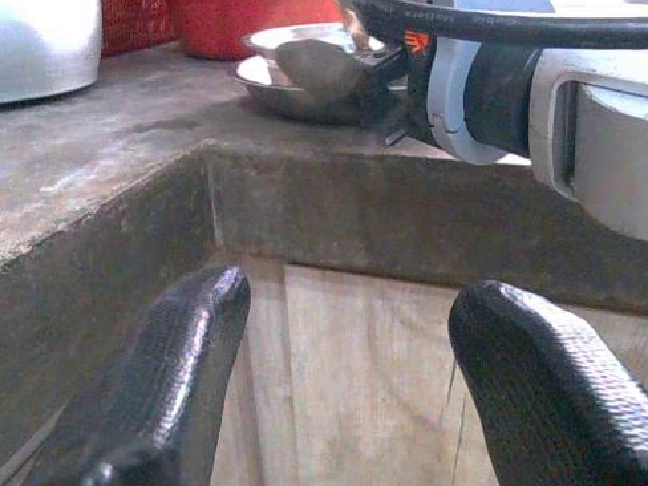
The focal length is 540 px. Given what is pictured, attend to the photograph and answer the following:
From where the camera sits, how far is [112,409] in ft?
0.195

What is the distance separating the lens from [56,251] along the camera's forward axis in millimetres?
217

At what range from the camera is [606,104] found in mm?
150

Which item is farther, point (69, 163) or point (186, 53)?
point (186, 53)

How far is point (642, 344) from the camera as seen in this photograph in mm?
301

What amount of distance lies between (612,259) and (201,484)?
0.858 feet

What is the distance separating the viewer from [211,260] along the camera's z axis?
13.78 inches

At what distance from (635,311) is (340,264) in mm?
162

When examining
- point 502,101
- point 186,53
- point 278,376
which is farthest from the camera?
point 186,53

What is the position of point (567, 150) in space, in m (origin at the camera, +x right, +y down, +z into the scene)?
(0.079, -0.030, 0.177)

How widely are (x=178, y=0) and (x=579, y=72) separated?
54.0cm

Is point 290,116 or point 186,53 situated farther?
point 186,53

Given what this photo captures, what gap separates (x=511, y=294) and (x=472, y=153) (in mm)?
142

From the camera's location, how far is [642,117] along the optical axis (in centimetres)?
14.2

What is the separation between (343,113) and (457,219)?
0.099 m

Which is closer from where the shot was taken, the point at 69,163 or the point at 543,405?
the point at 543,405

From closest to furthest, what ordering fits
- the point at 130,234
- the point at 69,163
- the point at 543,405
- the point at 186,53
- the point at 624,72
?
the point at 543,405, the point at 624,72, the point at 130,234, the point at 69,163, the point at 186,53

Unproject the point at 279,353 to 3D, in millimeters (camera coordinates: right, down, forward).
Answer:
(-34, 84, 409)

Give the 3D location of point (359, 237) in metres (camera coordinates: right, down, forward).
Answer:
(0.020, -0.003, 0.317)

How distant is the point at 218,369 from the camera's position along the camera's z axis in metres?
0.079

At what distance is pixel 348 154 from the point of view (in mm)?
296

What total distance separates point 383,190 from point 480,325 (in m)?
0.209

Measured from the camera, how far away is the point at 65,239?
0.725ft
